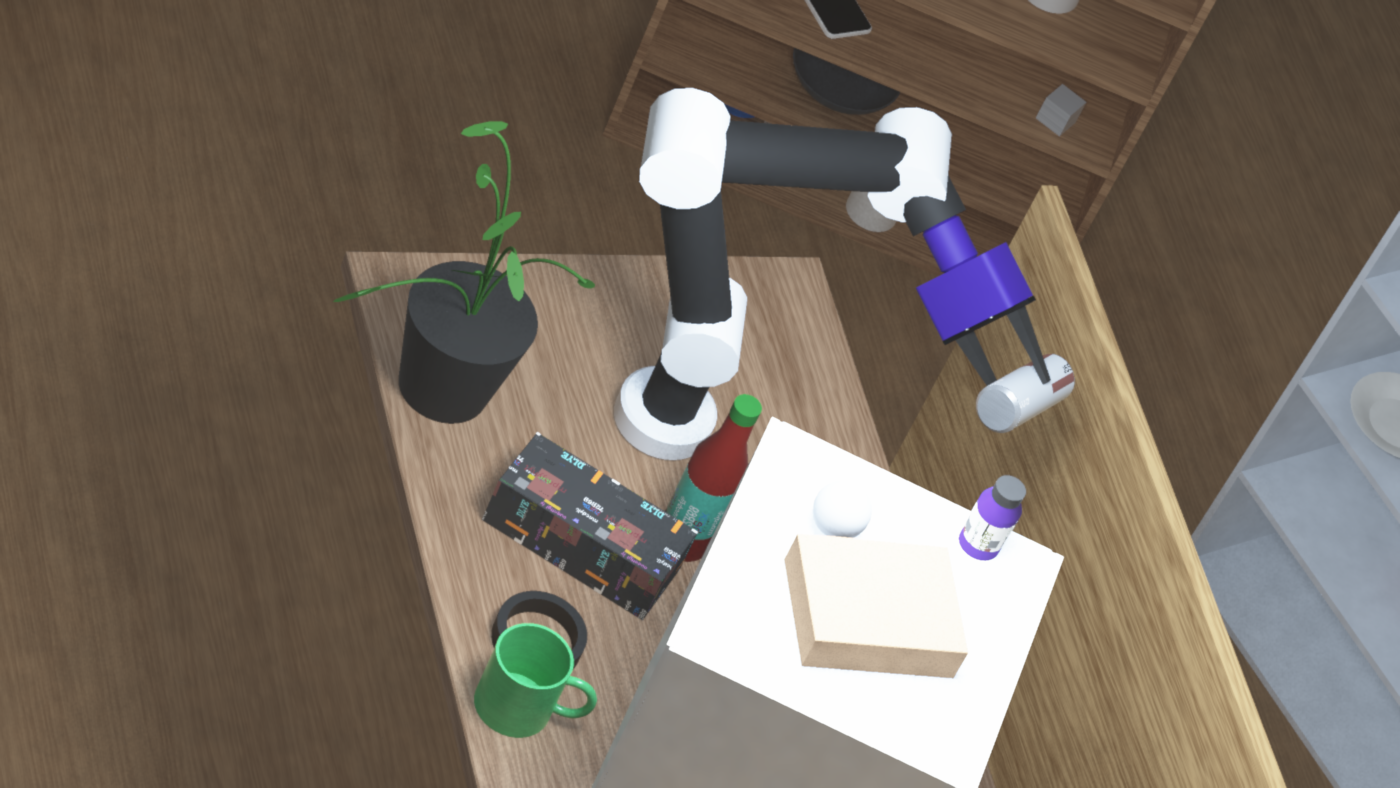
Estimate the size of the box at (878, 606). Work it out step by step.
Actual size ≈ 16.0 cm
Edges: (790, 599), (960, 613)
Size in pixels = √((960 − 790)² + (613 − 599)²) = 171 px
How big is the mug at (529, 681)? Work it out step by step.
Actual size ≈ 11.1 cm
Edges: (477, 712), (572, 657)
Size in pixels = √((572 − 477)² + (712 − 657)²) = 110 px
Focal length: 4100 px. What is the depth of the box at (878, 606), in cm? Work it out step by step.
Depth = focal length × actual size / size in pixels = 4100 × 16.0 / 171 = 383.6 cm
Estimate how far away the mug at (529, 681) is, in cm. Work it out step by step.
Depth = focal length × actual size / size in pixels = 4100 × 11.1 / 110 = 413.7 cm
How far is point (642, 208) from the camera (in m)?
5.933
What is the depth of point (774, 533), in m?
3.861
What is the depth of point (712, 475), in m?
4.263
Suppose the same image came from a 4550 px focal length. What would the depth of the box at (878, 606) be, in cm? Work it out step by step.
Depth = focal length × actual size / size in pixels = 4550 × 16.0 / 171 = 425.7 cm
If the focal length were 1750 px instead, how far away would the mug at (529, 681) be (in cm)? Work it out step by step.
Depth = focal length × actual size / size in pixels = 1750 × 11.1 / 110 = 176.6 cm
